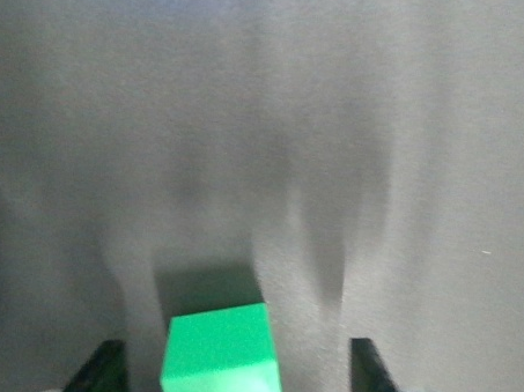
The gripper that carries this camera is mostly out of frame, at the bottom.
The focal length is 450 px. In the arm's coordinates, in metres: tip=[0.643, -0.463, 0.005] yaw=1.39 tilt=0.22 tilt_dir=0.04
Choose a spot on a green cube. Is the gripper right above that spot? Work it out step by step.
Green cube: pixel (223, 386)
Spot straight below the gripper: (239, 374)
Offset right in the picture ≈ -0.003 m
Offset up in the picture ≈ 0.019 m, after correcting for the viewing angle (in raw pixels, the point is below the landing spot)
Picture right, in the arm's axes = (cos(yaw), sin(yaw)) = (cos(1.39), sin(1.39)) = (0.180, 0.984)
Picture up, in the arm's axes = (-sin(yaw), cos(yaw)) = (-0.984, 0.180)
Move = offset right * picture right + offset up * picture up = -0.003 * (0.180, 0.984) + 0.019 * (-0.984, 0.180) = (-0.019, 0.000) m
New position = tip + move = (0.643, -0.463) + (-0.019, 0.000) = (0.624, -0.463) m
Length of the move = sqrt((-0.019)^2 + 0.000^2) = 0.019 m
Lined up (within 0.02 m)? 0.019 < 0.02, so yes
